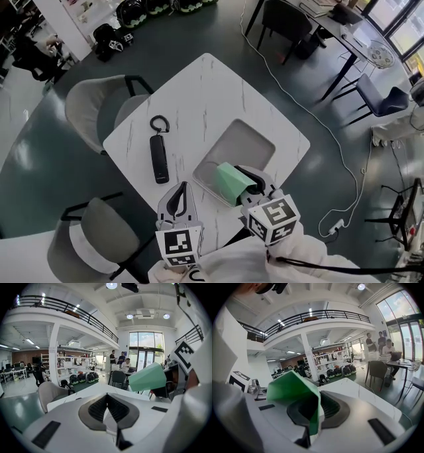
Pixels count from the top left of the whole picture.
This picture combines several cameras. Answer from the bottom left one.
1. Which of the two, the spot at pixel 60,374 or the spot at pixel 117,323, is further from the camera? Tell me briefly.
The spot at pixel 117,323 lies farther out.
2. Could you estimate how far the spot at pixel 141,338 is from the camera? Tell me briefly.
3.90 m from the camera.
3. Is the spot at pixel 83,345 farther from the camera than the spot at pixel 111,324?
Yes
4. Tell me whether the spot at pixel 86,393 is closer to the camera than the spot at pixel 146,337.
Yes
